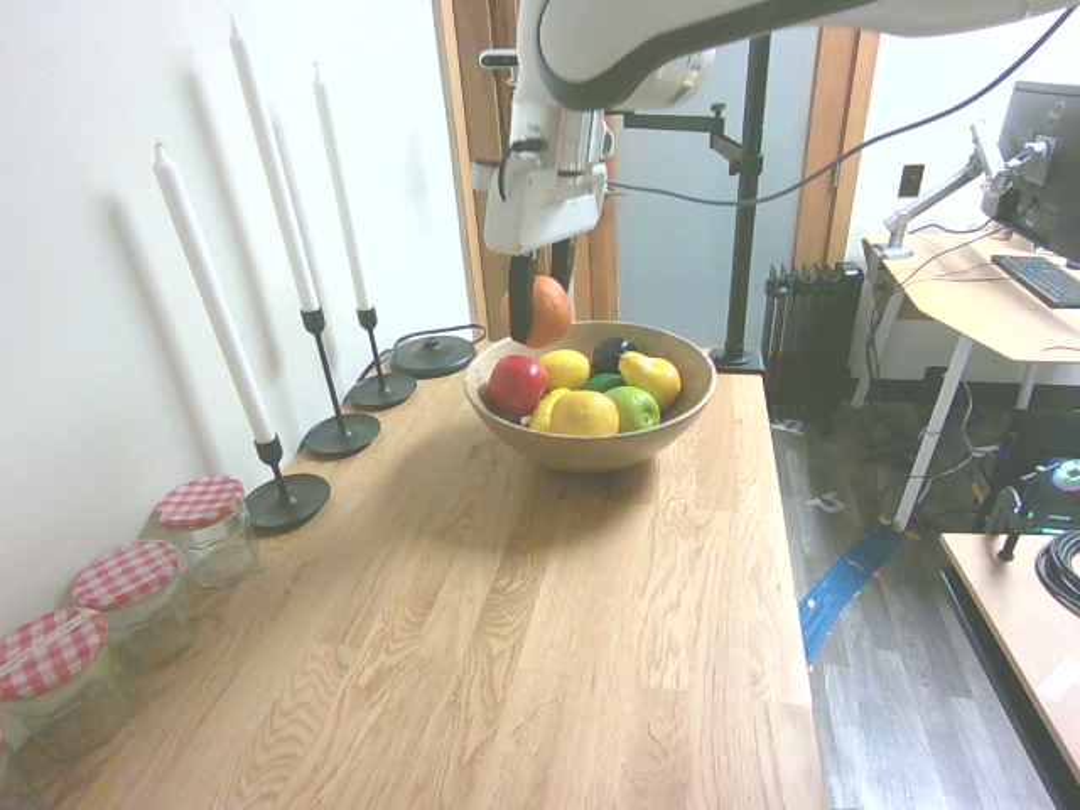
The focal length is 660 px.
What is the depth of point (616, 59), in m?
0.447
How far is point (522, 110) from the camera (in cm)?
58.4
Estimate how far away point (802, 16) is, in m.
0.408
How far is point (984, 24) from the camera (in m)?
0.425
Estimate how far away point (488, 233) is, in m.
0.575
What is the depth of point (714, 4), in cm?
41.5
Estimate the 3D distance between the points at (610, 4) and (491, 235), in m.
0.202
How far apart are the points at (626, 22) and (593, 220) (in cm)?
28.6
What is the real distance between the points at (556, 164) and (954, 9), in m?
0.308
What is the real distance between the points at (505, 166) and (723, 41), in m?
0.190
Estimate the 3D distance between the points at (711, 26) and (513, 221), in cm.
21.1
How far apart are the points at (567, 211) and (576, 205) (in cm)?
2.0
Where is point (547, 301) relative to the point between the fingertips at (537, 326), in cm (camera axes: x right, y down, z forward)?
1.1, -3.0, 2.0
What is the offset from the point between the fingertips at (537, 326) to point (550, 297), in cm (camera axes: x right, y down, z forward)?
1.5, -3.3, 1.7
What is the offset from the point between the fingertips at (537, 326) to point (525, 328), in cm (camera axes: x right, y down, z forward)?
-1.2, 0.7, -4.1
